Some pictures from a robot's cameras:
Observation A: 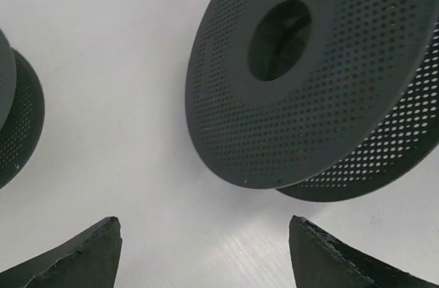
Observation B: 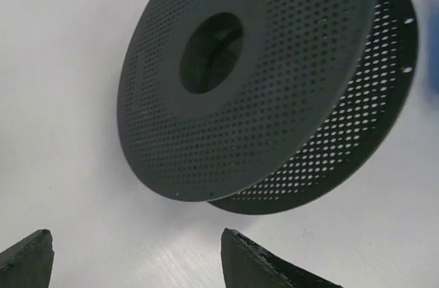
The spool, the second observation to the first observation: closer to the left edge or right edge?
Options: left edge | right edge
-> right edge
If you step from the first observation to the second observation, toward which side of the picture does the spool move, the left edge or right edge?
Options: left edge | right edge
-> left edge
